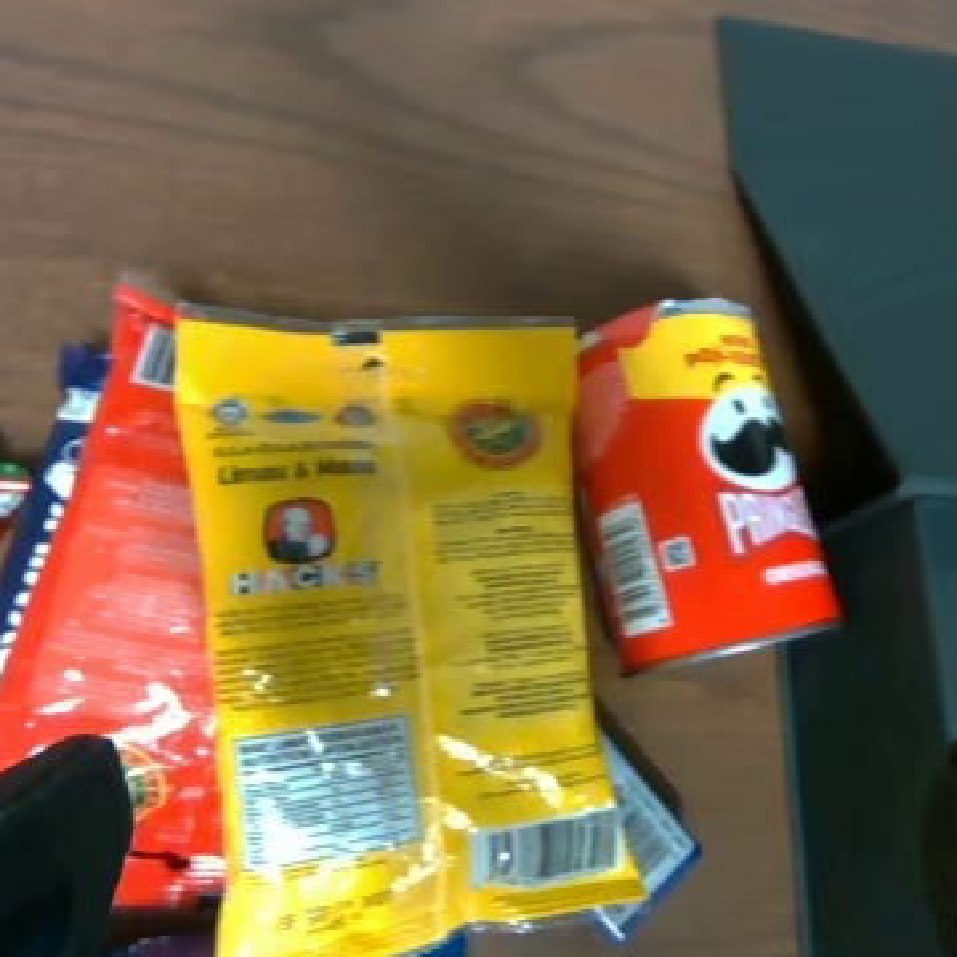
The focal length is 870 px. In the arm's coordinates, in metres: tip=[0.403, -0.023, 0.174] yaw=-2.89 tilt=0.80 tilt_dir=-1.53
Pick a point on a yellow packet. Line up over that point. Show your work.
Yellow packet: at (418, 822)
Going straight down, the gripper lands at: (404, 772)
Error right in the picture ≈ 0.005 m
Error up in the picture ≈ -0.012 m
Picture right, in the arm's axes = (cos(yaw), sin(yaw)) = (cos(-2.89), sin(-2.89)) = (-0.969, -0.249)
Picture up, in the arm's axes = (-sin(yaw), cos(yaw)) = (0.249, -0.969)
Move = error right × picture right + error up × picture up = 0.005 × (-0.969, -0.249) + (-0.012) × (0.249, -0.969) = (-0.008, 0.010) m
Target = tip + move = (0.403, -0.023) + (-0.008, 0.010) = (0.395, -0.013) m
Length of the move = √((-0.008)² + 0.010²) = 0.013 m
Already lined up (within 0.02 m)? 0.013 < 0.02, so yes
